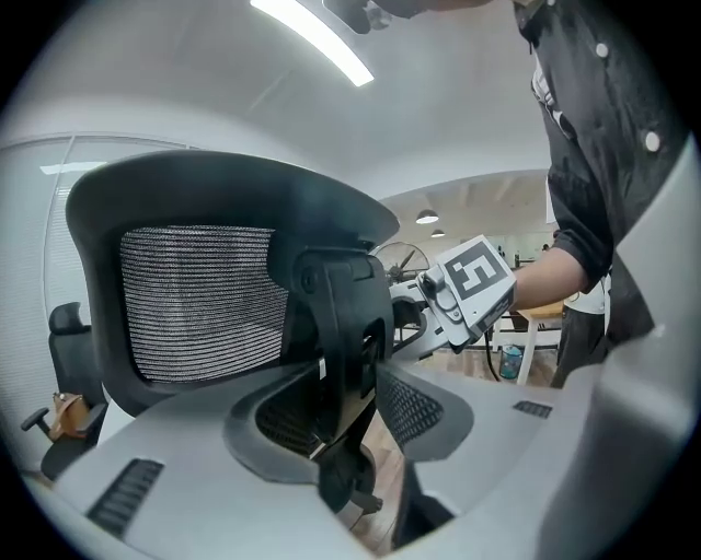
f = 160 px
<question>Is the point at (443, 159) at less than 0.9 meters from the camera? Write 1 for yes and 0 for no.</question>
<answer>0</answer>
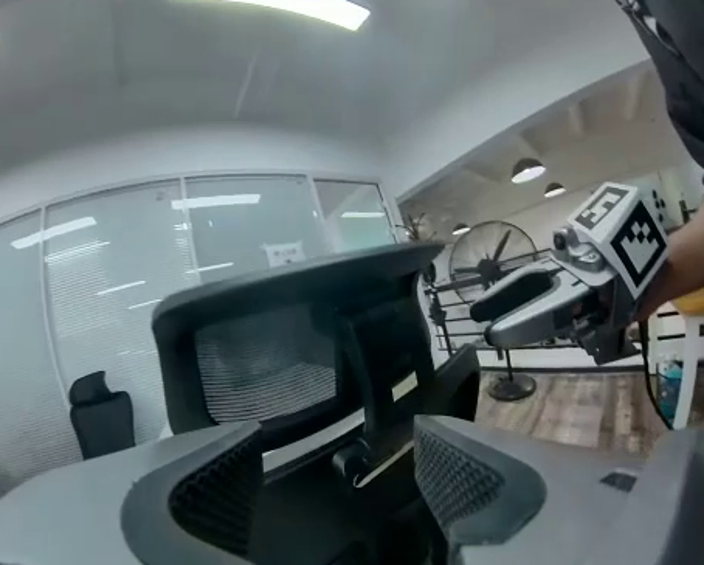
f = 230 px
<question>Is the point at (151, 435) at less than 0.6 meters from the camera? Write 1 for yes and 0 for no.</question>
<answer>0</answer>
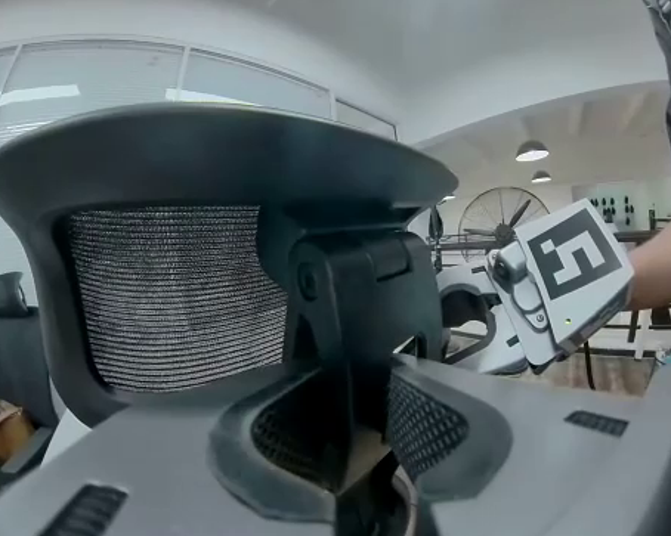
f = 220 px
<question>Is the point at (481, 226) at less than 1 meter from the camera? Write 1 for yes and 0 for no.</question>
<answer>0</answer>
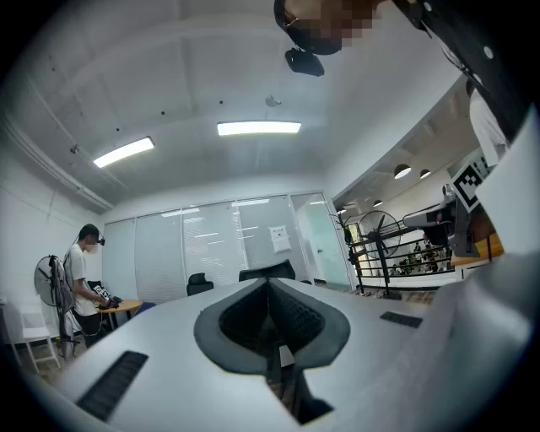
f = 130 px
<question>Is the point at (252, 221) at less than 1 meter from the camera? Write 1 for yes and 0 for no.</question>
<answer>0</answer>
